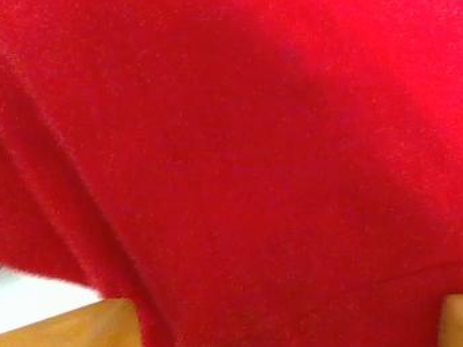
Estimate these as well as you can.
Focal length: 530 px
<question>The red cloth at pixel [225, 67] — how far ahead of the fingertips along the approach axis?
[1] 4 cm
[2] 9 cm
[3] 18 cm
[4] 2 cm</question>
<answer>[4]</answer>
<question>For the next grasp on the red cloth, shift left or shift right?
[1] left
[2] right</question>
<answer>[1]</answer>
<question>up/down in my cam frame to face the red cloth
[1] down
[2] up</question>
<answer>[2]</answer>
